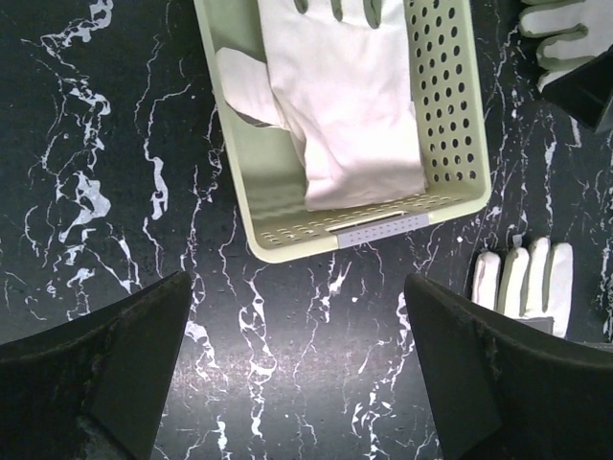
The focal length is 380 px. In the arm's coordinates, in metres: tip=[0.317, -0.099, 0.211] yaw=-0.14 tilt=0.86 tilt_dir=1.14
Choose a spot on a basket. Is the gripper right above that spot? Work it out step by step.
Basket: pixel (283, 232)
Where the gripper would land: (229, 240)
Error right in the image ≈ 0.039 m
Error up in the image ≈ 0.010 m
Image right, in the arm's axes = (cos(yaw), sin(yaw)) = (cos(-0.14), sin(-0.14)) = (0.990, -0.140)
Image up, in the arm's axes = (-sin(yaw), cos(yaw)) = (0.140, 0.990)
Move = error right * image right + error up * image up = 0.039 * (0.990, -0.140) + 0.010 * (0.140, 0.990) = (0.040, 0.004) m
New position = tip + move = (0.317, -0.099) + (0.040, 0.004) = (0.357, -0.095) m
Distance to move = sqrt(0.040^2 + 0.004^2) = 0.040 m
Lined up (within 0.02 m)? 0.040 >= 0.02, so no
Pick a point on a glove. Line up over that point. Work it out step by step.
Glove: pixel (332, 85)
Where the gripper would land: (229, 240)
Error right in the image ≈ 0.088 m
Error up in the image ≈ 0.139 m
Image right, in the arm's axes = (cos(yaw), sin(yaw)) = (cos(-0.14), sin(-0.14)) = (0.990, -0.140)
Image up, in the arm's axes = (-sin(yaw), cos(yaw)) = (0.140, 0.990)
Move = error right * image right + error up * image up = 0.088 * (0.990, -0.140) + 0.139 * (0.140, 0.990) = (0.107, 0.125) m
New position = tip + move = (0.317, -0.099) + (0.107, 0.125) = (0.424, 0.026) m
Distance to move = sqrt(0.107^2 + 0.125^2) = 0.165 m
Lined up already (within 0.02 m)? 0.165 >= 0.02, so no
